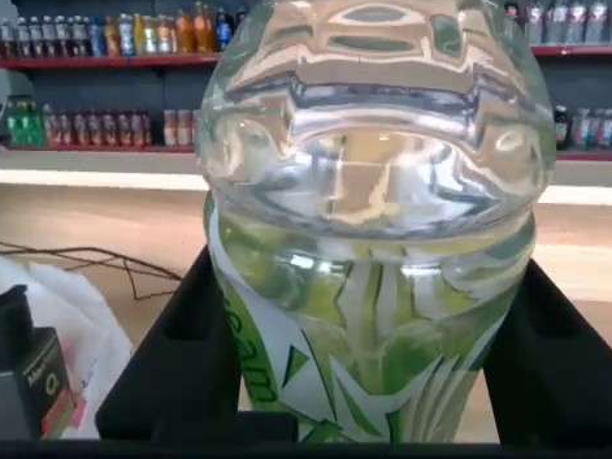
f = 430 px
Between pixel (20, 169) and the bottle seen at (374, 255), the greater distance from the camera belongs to pixel (20, 169).
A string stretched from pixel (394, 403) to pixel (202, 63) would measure 76in.
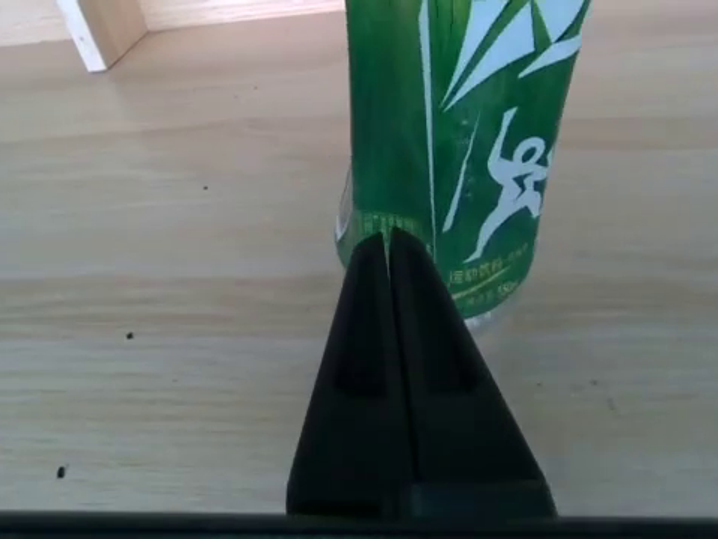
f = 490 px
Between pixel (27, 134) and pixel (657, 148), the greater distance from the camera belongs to pixel (27, 134).
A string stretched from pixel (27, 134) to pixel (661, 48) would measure 17in.
